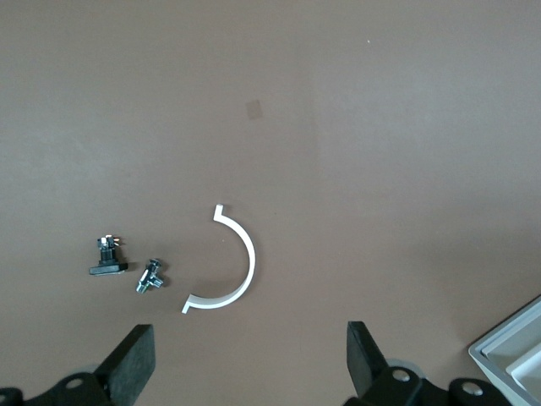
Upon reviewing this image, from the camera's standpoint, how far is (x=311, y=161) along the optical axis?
1.784 feet

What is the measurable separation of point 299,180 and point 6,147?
19.09 inches

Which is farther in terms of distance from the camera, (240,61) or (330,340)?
(330,340)

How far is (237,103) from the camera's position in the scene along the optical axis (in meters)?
0.530

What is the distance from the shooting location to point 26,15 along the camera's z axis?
0.509 metres

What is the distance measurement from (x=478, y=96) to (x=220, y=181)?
44.7cm

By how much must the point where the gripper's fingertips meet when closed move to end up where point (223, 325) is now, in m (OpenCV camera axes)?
(-0.077, 0.146, 0.411)

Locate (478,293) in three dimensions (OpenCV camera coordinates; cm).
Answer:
(36.3, 15.3, 57.6)

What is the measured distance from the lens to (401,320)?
58.0cm

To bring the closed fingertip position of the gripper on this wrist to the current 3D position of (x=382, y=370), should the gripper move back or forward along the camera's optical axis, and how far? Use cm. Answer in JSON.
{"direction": "back", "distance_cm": 5.2}

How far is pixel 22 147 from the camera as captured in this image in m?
0.533

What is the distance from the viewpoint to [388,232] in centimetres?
56.0

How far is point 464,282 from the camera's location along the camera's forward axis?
0.573 metres

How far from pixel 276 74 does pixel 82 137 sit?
1.094 ft

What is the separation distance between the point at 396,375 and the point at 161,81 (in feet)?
1.764

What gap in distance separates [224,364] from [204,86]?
0.480 meters

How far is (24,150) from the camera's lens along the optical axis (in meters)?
0.534

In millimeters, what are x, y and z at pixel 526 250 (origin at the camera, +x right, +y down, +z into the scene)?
(442, 77, 567)

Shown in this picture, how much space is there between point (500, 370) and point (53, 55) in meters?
0.872

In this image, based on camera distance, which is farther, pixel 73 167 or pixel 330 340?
pixel 330 340

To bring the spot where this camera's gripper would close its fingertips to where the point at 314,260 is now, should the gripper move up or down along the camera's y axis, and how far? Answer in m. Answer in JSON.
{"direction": "down", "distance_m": 0.030}

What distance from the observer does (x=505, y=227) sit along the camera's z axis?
56.2cm

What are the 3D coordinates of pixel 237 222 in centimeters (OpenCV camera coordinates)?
(-5.9, 2.6, 55.4)

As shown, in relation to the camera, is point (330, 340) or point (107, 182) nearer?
point (107, 182)

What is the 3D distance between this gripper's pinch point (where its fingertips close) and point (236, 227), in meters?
0.383
